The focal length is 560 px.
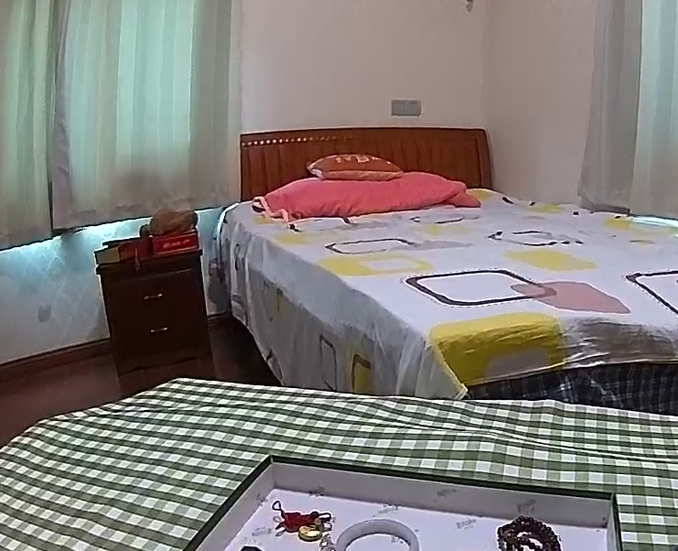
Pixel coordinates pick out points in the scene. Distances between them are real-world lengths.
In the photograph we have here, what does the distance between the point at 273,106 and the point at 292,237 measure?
1.21 m

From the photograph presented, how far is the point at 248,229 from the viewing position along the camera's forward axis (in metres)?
2.12

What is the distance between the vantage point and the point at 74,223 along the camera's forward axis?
2.37m

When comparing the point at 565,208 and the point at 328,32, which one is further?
the point at 328,32

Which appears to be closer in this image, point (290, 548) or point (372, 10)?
point (290, 548)

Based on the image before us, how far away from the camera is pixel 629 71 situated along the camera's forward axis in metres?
1.96

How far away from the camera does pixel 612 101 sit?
6.655 ft

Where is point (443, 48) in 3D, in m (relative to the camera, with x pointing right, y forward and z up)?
(0.512, 2.964, 1.306)

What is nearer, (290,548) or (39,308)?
(290,548)

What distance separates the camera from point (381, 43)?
9.377 feet

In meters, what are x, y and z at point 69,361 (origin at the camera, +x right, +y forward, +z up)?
(-1.351, 2.534, -0.338)

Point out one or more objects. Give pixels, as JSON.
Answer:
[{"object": "dark bead string", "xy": [531, 545]}, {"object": "white jade bangle", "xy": [377, 550]}]

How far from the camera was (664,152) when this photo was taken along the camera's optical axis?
180.3 centimetres

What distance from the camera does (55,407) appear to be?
6.729ft

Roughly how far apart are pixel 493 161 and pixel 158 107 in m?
1.81

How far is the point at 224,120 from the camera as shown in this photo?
2.54 m

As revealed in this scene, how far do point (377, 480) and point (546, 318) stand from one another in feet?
1.46

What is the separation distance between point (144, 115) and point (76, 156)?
35.7cm
